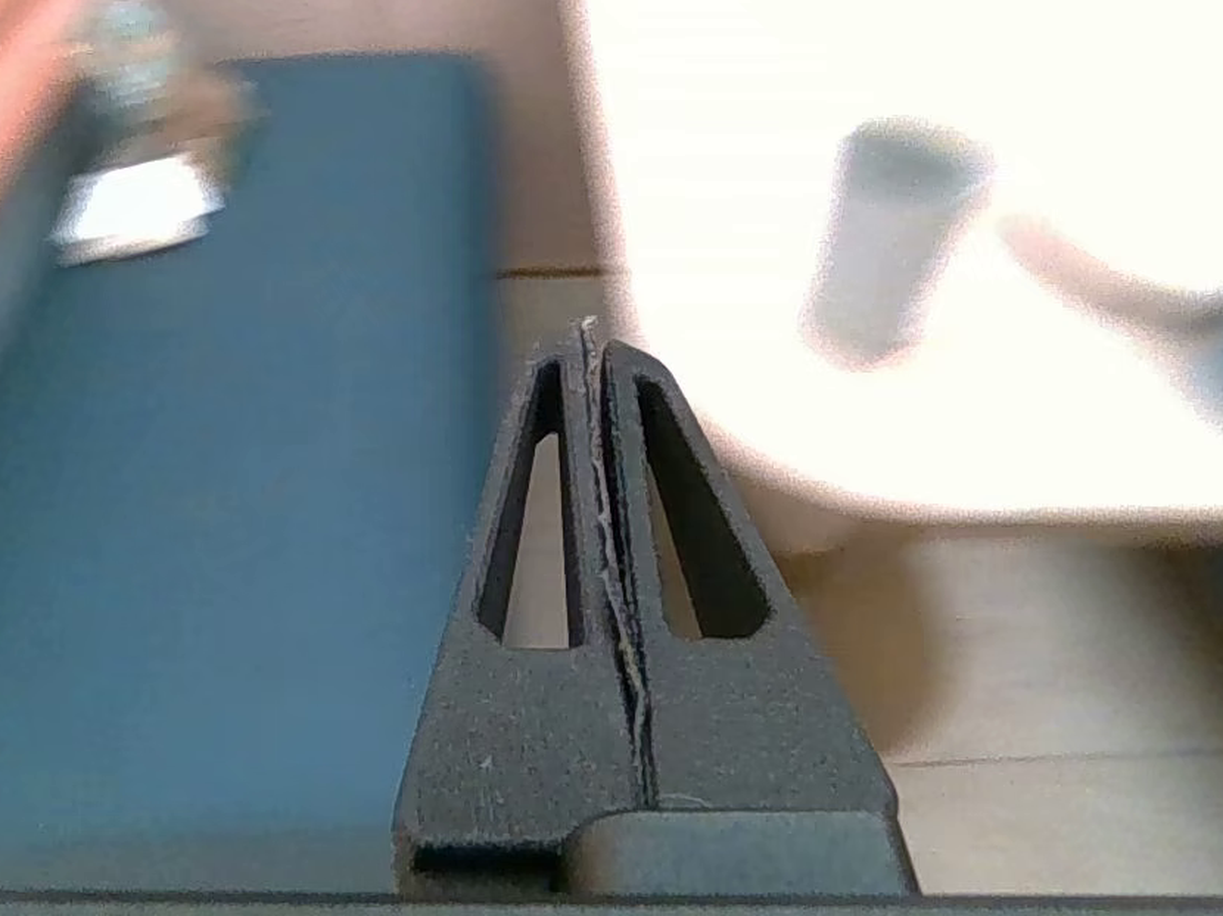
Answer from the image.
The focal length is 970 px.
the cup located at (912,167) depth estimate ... 0.508m
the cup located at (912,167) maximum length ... 0.128m
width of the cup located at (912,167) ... 0.060m
